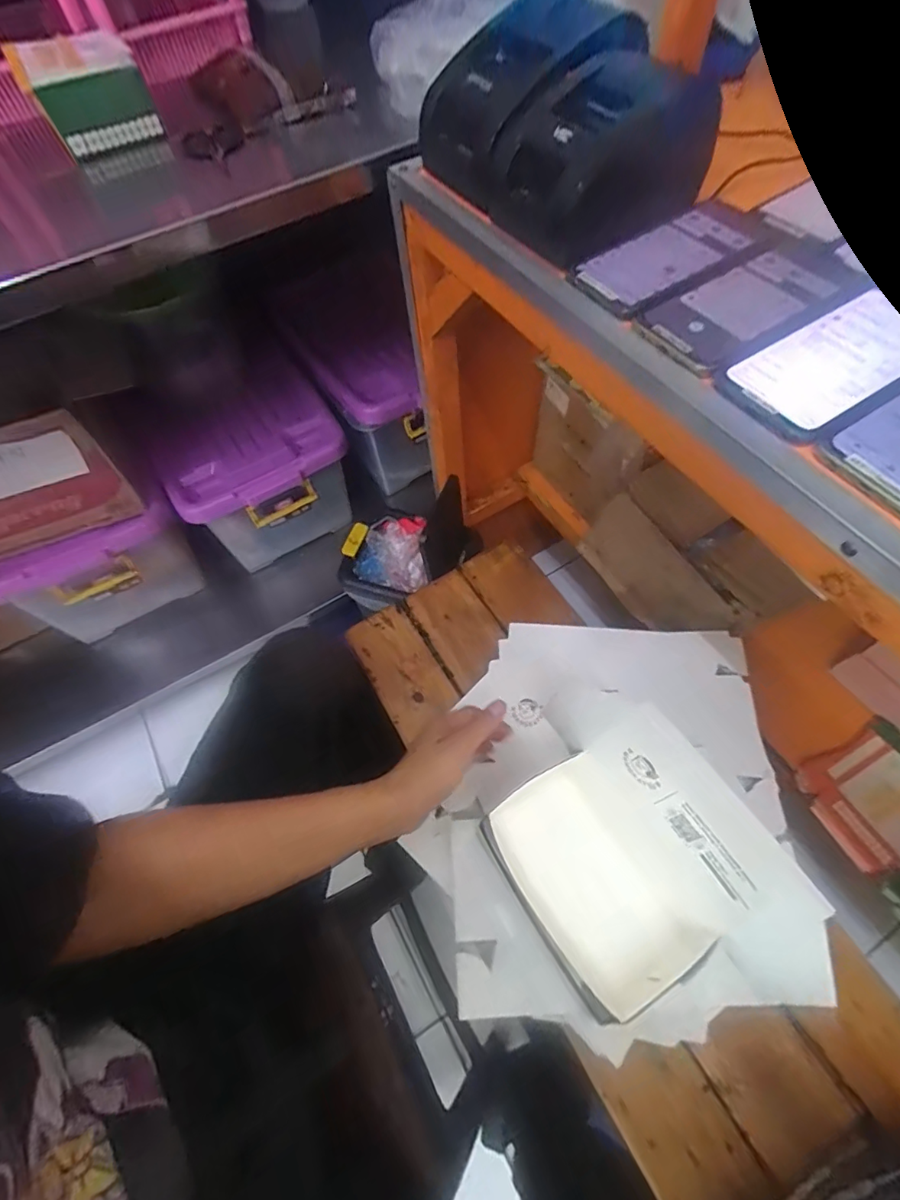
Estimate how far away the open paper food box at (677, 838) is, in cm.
51.9
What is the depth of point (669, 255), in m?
0.42
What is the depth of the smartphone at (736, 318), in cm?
38.7
